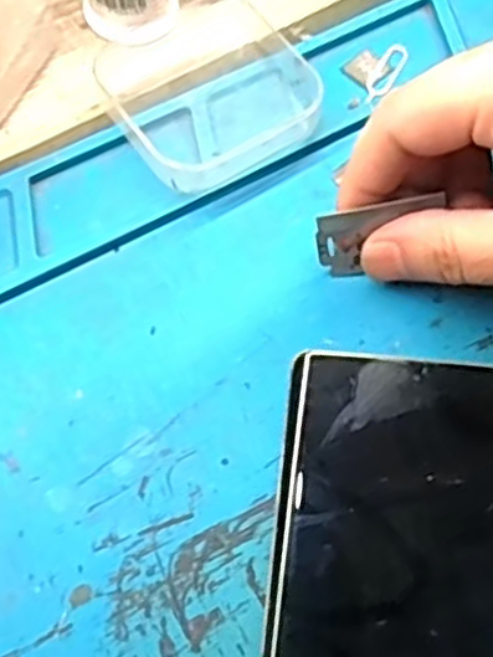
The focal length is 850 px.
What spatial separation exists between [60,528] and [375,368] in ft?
0.327

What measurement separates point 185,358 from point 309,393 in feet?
0.133

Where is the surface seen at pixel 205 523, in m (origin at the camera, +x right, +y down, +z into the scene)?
(-0.011, 0.055, 0.235)

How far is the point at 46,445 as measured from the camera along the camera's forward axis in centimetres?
24.6

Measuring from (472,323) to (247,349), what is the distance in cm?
7.1

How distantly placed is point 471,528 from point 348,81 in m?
0.167

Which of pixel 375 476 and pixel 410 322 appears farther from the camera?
pixel 410 322

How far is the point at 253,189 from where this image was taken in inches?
11.38

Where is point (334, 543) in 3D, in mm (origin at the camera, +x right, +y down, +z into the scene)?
(24, 57, 223)

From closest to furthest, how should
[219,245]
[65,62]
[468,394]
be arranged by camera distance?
[468,394] → [219,245] → [65,62]

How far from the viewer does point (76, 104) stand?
30.9cm

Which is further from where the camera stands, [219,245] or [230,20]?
[230,20]

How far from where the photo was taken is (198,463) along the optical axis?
0.243m

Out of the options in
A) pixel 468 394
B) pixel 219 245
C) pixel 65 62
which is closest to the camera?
pixel 468 394

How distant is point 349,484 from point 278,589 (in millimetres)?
34

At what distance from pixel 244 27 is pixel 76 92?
0.065m

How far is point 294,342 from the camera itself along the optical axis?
261 mm

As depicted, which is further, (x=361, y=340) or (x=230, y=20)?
(x=230, y=20)

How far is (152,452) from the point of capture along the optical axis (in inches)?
9.66

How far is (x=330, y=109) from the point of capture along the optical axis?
0.303 metres

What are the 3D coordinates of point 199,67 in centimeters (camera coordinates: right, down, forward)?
(-1.6, -9.2, 31.0)

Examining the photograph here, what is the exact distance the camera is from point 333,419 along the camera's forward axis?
240mm

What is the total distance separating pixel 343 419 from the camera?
0.239 meters
